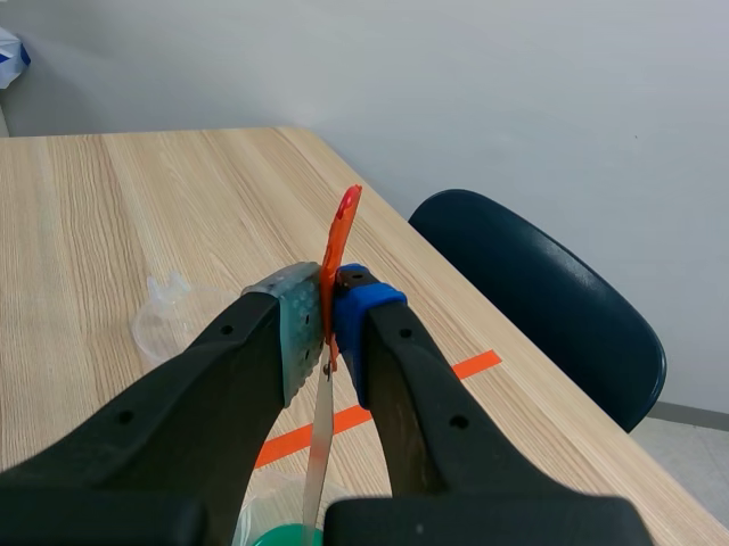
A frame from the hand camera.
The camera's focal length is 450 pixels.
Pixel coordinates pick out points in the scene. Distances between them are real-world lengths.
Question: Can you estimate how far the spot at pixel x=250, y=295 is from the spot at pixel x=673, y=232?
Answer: 1.162 metres

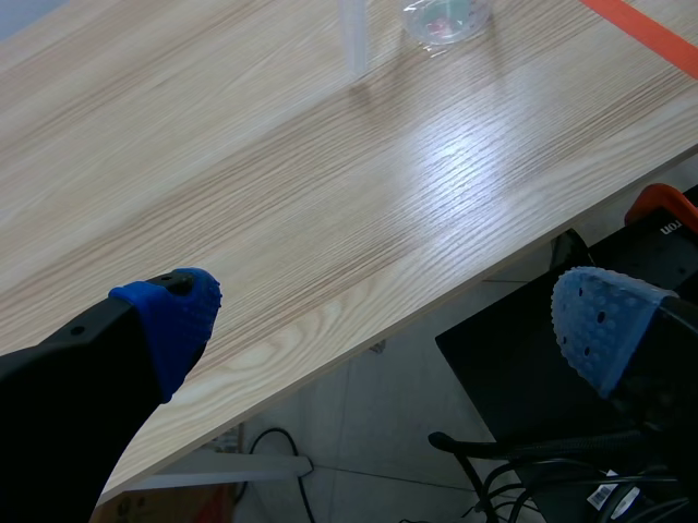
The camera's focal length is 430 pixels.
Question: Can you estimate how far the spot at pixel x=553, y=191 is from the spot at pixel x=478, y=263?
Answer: 0.069 metres

